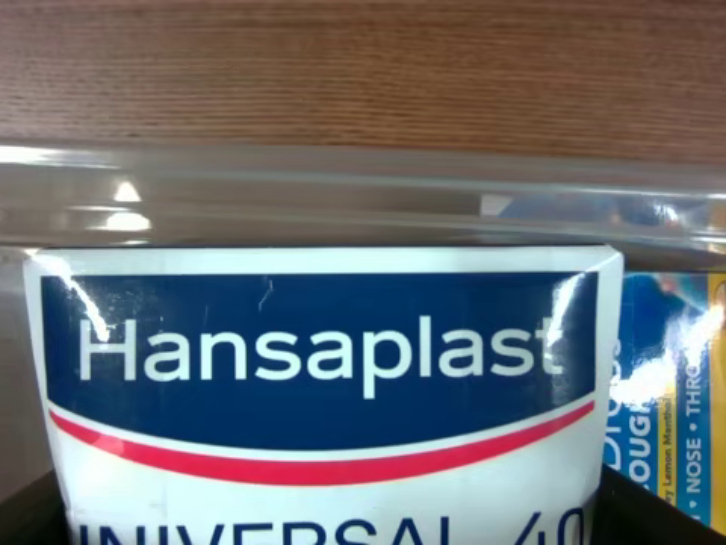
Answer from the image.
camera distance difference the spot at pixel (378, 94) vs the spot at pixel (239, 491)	11.3 centimetres
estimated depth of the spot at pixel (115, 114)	17.8 centimetres
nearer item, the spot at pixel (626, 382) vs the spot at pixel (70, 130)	The spot at pixel (626, 382)
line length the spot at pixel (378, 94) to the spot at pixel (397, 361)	13.5 centimetres
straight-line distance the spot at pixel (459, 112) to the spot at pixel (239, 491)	15.3 centimetres
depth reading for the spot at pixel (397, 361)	7.0 centimetres
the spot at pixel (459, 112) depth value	18.0 centimetres
